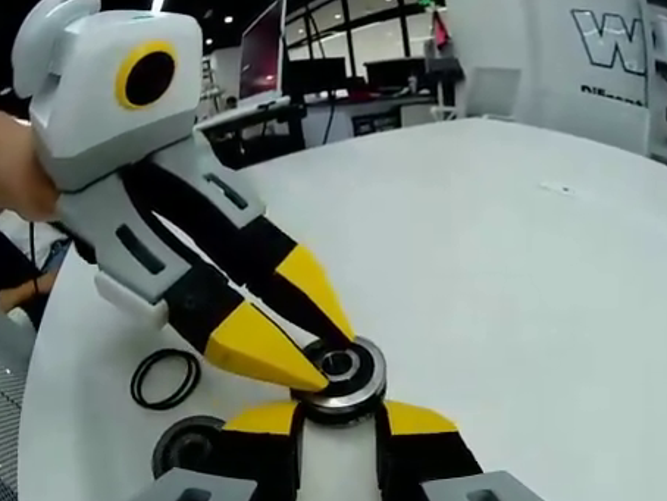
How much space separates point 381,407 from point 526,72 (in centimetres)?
235.0

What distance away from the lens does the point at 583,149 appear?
54.0 centimetres

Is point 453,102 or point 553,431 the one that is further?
point 453,102

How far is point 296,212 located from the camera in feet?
1.108

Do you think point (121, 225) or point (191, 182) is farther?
point (191, 182)

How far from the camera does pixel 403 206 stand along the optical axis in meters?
0.318

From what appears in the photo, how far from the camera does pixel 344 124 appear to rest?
1.971m

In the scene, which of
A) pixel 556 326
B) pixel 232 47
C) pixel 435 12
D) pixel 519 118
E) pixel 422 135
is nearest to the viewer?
pixel 556 326

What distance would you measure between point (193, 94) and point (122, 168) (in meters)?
0.045

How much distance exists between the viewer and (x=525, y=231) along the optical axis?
24.3 centimetres

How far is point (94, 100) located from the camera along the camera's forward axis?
0.074 metres

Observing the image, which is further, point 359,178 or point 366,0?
point 366,0

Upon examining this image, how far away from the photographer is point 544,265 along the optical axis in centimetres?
19.7

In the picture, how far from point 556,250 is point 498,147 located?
410mm

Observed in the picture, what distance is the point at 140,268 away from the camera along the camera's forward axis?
3.77 inches

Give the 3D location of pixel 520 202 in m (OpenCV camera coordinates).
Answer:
(0.209, -0.054, 0.301)

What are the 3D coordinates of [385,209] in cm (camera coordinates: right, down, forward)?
(5.3, -4.2, 31.5)

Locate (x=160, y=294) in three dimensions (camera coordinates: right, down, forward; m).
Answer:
(-0.059, 0.015, 0.095)

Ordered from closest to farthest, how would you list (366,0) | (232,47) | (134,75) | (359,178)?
(134,75), (359,178), (366,0), (232,47)

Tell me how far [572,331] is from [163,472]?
0.214m

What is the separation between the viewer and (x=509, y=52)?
159.8 centimetres

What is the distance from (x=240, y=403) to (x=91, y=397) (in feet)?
0.343

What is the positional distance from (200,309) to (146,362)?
0.337ft
